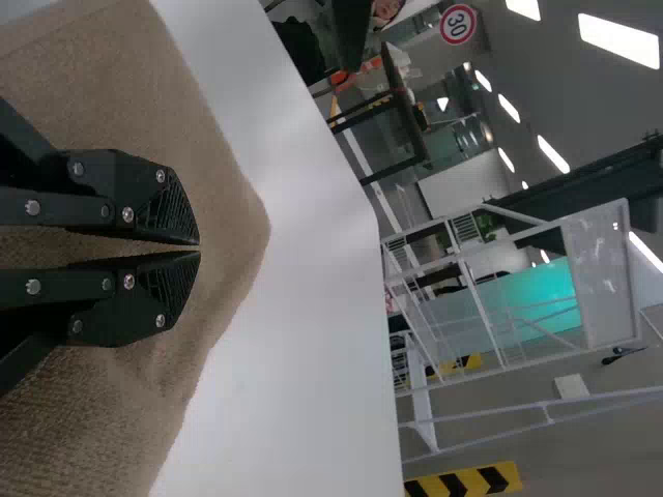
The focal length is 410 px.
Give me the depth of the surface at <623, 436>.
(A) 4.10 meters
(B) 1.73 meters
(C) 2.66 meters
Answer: (B) 1.73 meters
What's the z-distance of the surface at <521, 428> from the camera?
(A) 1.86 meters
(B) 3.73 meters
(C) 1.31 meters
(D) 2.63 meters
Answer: (A) 1.86 meters
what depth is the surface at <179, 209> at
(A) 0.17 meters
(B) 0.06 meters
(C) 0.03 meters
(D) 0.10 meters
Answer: (A) 0.17 meters
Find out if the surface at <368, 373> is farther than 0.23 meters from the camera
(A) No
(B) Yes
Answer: (B) Yes
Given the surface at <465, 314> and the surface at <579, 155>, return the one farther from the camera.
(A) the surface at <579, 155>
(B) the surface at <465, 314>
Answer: (A) the surface at <579, 155>
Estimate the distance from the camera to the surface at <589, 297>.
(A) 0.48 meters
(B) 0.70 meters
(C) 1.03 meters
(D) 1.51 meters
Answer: (D) 1.51 meters
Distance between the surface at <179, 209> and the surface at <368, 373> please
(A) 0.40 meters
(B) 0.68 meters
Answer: (A) 0.40 meters
